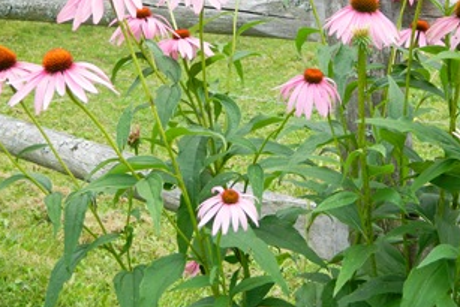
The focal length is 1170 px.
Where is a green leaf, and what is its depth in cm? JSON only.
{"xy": [152, 196], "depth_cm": 113.3}
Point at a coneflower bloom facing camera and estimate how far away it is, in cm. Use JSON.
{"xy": [59, 80], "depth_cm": 112.6}
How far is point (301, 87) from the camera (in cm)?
128.1
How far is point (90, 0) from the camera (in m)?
1.121
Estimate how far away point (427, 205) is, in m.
1.329
